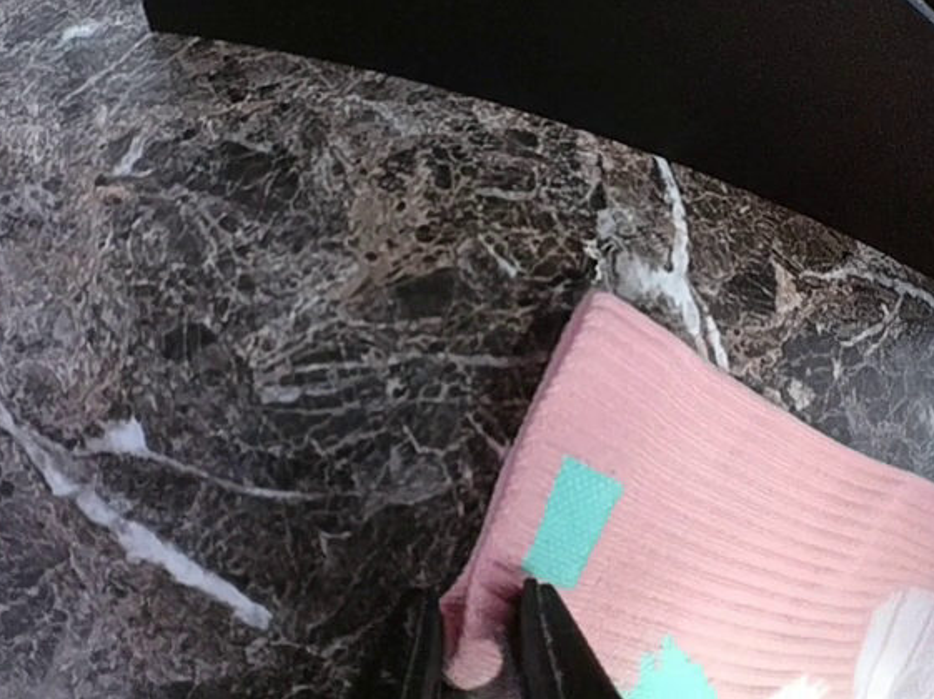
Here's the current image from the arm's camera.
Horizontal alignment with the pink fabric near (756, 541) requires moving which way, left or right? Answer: Right for the pink fabric near (756, 541).
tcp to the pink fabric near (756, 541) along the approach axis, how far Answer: Around 2.0 cm forward.
